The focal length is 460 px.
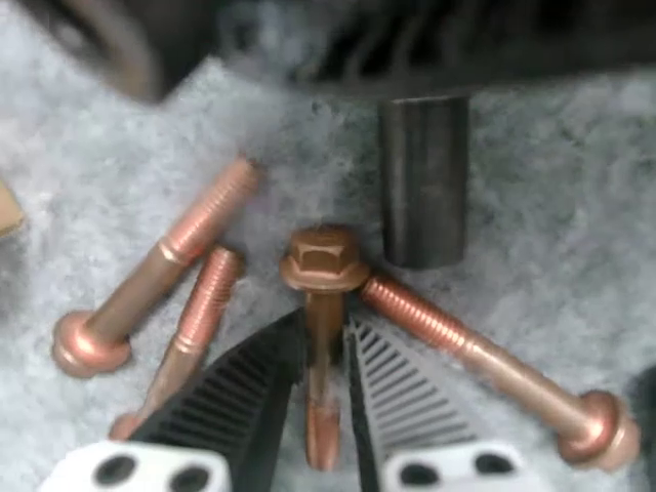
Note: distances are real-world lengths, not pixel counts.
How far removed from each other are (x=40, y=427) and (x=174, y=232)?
9.3cm

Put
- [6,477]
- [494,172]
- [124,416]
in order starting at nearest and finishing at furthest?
[494,172] → [124,416] → [6,477]

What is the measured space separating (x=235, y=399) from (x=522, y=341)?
0.069 meters

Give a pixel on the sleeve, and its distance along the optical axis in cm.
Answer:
[422, 185], 9.0 cm

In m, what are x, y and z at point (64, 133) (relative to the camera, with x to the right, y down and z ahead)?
(-0.061, -0.026, 0.107)

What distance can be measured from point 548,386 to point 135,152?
0.110 m

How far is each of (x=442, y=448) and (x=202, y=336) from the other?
67mm

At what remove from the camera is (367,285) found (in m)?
0.108

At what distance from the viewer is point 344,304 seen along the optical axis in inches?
4.30

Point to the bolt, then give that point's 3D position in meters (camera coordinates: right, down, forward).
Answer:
(323, 270), at (-0.001, 0.005, 0.098)

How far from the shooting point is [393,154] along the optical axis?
0.294 ft

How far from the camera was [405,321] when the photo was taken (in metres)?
0.108

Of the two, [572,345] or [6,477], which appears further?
[6,477]

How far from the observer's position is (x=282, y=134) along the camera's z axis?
101mm

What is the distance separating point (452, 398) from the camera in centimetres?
8.8

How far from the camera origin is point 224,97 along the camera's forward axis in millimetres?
99

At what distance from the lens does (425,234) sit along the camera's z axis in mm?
93

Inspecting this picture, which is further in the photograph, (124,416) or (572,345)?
(124,416)

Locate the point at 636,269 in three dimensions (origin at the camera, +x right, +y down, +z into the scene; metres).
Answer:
(0.068, 0.005, 0.102)
